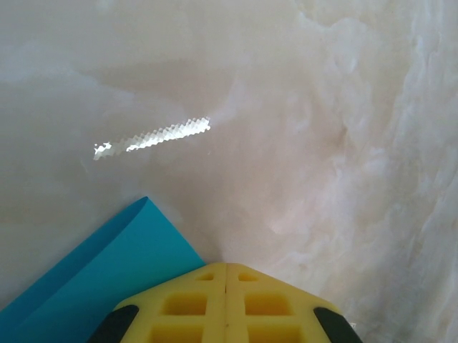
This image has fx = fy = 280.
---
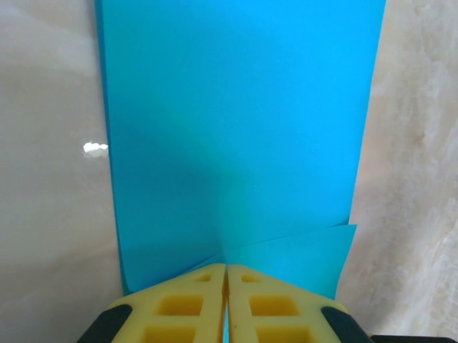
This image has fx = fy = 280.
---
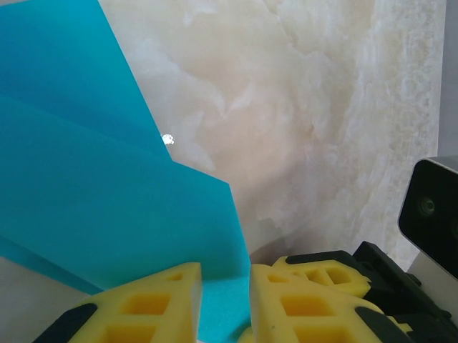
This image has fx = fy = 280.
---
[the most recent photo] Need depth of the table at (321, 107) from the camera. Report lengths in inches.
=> 7.1 inches or so.
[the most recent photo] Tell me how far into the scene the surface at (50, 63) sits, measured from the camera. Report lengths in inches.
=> I'd say 3.0 inches.
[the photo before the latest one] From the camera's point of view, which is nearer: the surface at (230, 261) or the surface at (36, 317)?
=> The surface at (36, 317) sits closer.
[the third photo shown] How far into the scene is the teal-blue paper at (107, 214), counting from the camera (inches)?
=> Roughly 3.0 inches.
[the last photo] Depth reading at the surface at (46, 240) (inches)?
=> That's 2.8 inches.
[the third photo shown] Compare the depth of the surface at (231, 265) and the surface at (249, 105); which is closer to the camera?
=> The surface at (231, 265) is closer to the camera.
